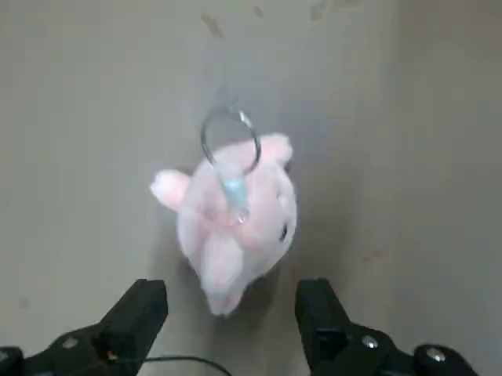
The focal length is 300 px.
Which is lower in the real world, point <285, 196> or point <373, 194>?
point <373, 194>
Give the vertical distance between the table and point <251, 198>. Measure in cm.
approx. 8cm
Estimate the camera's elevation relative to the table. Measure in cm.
approx. 22cm
